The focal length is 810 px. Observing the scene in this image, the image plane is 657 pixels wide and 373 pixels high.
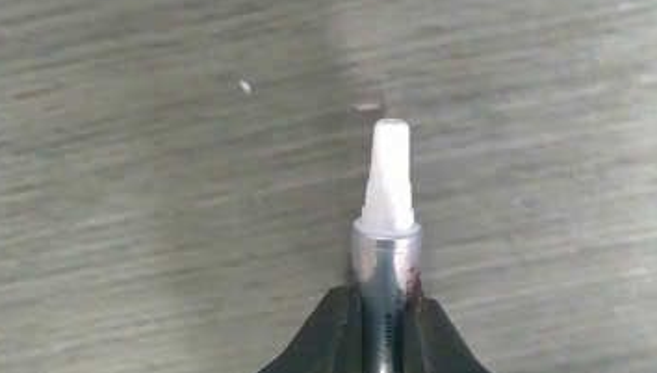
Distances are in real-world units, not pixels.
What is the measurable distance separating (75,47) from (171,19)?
0.018 m

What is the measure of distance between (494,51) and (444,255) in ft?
0.127

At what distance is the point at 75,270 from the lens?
0.511ft

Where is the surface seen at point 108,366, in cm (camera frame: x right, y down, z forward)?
(-4.3, 3.6, 16.1)

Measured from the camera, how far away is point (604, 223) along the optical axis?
0.477 ft

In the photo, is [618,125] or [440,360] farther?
[618,125]

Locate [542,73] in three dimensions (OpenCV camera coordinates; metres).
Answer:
(0.038, -0.020, 0.139)

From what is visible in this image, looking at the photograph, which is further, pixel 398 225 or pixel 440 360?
pixel 398 225

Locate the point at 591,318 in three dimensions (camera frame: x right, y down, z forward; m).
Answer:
(0.051, 0.026, 0.151)

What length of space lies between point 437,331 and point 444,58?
4.9cm

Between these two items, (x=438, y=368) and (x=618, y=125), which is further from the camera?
(x=618, y=125)

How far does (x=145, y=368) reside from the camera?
6.34 inches

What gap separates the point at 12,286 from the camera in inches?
6.21

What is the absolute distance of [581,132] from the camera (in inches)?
5.55

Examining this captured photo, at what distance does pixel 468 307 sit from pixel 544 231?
0.068 ft

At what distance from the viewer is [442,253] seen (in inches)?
5.89

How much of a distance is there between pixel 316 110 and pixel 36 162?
52 mm

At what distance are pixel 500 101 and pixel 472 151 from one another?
0.010m

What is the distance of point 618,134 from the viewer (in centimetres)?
14.1

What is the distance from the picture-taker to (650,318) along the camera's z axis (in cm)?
15.0

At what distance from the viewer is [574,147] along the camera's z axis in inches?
5.59
